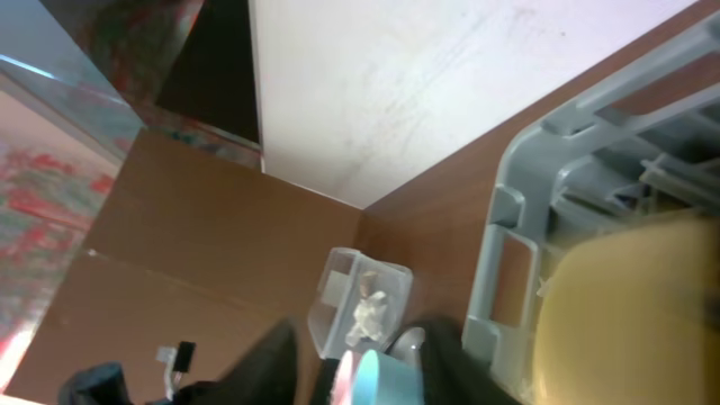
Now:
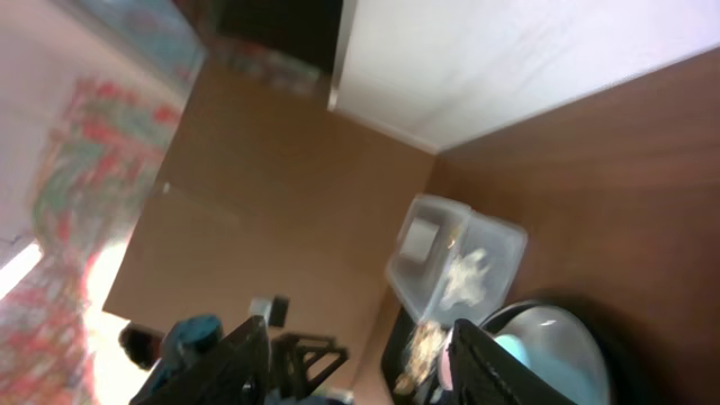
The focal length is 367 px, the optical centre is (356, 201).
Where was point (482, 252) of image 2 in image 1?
[381, 293]
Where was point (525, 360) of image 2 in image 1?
[382, 369]
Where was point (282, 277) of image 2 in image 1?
[213, 340]
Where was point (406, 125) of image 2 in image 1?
[329, 187]
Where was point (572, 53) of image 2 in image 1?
[425, 122]
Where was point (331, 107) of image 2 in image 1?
[263, 171]
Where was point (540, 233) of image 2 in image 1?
[419, 269]
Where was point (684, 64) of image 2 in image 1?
[494, 129]
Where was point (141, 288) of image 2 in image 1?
[55, 363]
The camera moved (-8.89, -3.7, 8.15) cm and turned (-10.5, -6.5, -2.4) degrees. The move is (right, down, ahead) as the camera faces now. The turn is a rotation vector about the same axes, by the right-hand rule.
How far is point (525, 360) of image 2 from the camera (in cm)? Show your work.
Match in image 1: (382, 369)
Lens distortion: small
With the camera's turn undone = (382, 369) rotated by (10.5, 6.5, 2.4) degrees = (416, 296)
Parallax in x = 416 − 525 = -109 px
Pixels from centre = 416 − 356 = 60 px
Depth = (focal length × move right − pixels from centre × move ahead) ÷ parallax = (367 × (-8.89) − 60 × 8.15) ÷ (-109) = (-3262.63 − 489) ÷ (-109) = -3751.63 ÷ (-109) = 34.4 cm
